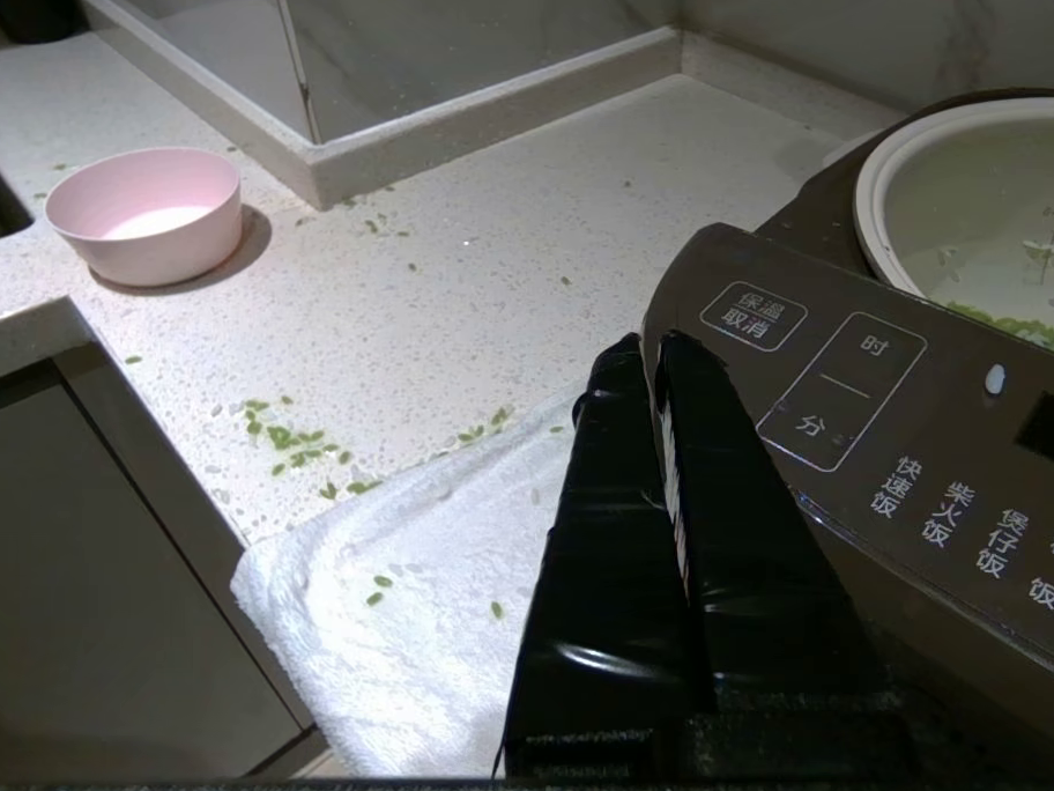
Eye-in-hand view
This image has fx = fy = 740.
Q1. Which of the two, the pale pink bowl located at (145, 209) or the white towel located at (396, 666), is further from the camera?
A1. Of the pale pink bowl located at (145, 209) and the white towel located at (396, 666), the one sitting further away is the pale pink bowl.

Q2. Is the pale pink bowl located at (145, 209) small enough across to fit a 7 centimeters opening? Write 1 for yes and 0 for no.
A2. 0

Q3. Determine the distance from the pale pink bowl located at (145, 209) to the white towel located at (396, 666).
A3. Taking depth into account, the pale pink bowl located at (145, 209) and the white towel located at (396, 666) are 0.416 meters apart.

